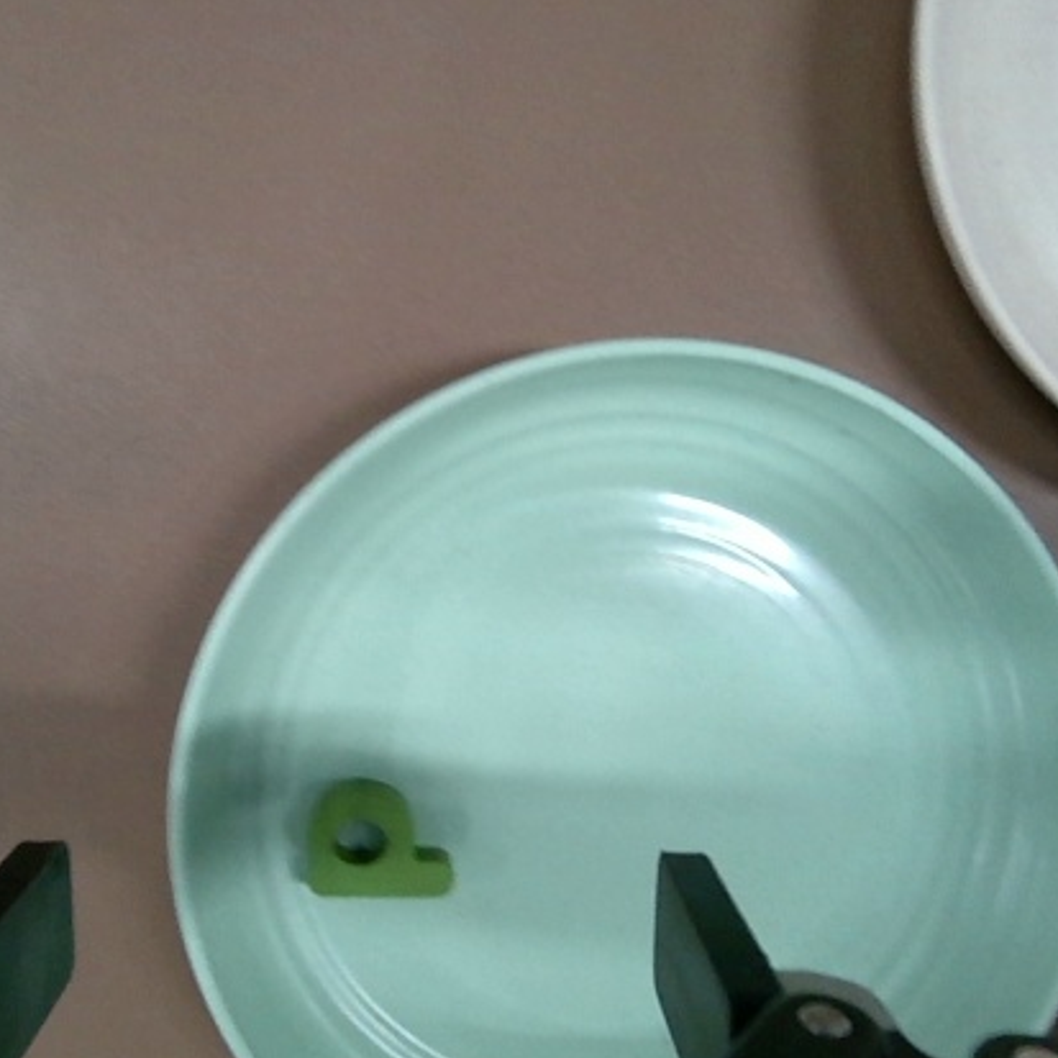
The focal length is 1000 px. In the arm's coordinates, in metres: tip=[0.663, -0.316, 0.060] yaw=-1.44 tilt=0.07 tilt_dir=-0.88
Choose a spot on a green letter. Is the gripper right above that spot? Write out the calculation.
Green letter: at (367, 838)
Where the gripper would land: (367, 797)
Error right in the picture ≈ 0.000 m
Error up in the picture ≈ -0.011 m
Picture right, in the arm's axes = (cos(yaw), sin(yaw)) = (cos(-1.44), sin(-1.44)) = (0.130, -0.991)
Picture up, in the arm's axes = (-sin(yaw), cos(yaw)) = (0.991, 0.130)
Move = error right × picture right + error up × picture up = 0.000 × (0.130, -0.991) + (-0.011) × (0.991, 0.130) = (-0.011, -0.001) m
Target = tip + move = (0.663, -0.316) + (-0.011, -0.001) = (0.652, -0.317) m
Length of the move = √((-0.011)² + (-0.001)²) = 0.011 m
Lined up (within 0.02 m)? 0.011 < 0.02, so yes
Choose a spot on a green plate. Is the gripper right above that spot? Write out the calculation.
Green plate: at (756, 616)
Where the gripper would land: (367, 797)
Error right in the picture ≈ 0.089 m
Error up in the picture ≈ 0.037 m
Picture right, in the arm's axes = (cos(yaw), sin(yaw)) = (cos(-1.44), sin(-1.44)) = (0.130, -0.991)
Picture up, in the arm's axes = (-sin(yaw), cos(yaw)) = (0.991, 0.130)
Move = error right × picture right + error up × picture up = 0.089 × (0.130, -0.991) + 0.037 × (0.991, 0.130) = (0.048, -0.083) m
Target = tip + move = (0.663, -0.316) + (0.048, -0.083) = (0.711, -0.399) m
Length of the move = √(0.048² + (-0.083)²) = 0.096 m
Lined up (within 0.02 m)? 0.096 ≥ 0.02, so no
